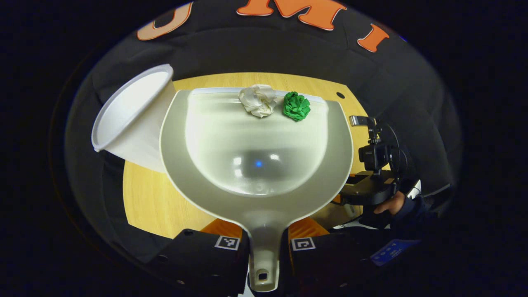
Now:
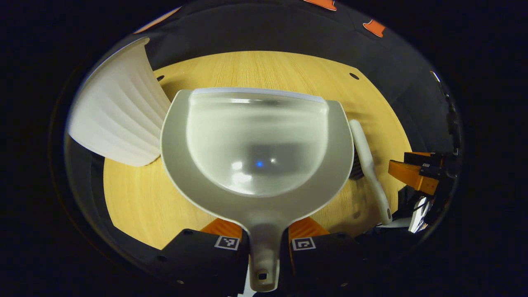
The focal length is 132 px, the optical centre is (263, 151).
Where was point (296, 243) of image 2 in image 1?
on the gripper
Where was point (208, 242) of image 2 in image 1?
on the gripper
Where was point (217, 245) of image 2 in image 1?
on the gripper
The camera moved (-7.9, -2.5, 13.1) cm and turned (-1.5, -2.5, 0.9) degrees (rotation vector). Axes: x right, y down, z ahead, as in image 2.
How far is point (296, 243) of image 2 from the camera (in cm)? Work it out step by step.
Same point in image 1: it moves with the camera, so can't triangulate
Depth by eye ≈ 6.3 cm
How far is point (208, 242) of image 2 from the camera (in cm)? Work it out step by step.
Same point in image 1: it moves with the camera, so can't triangulate
Depth by eye ≈ 5.9 cm
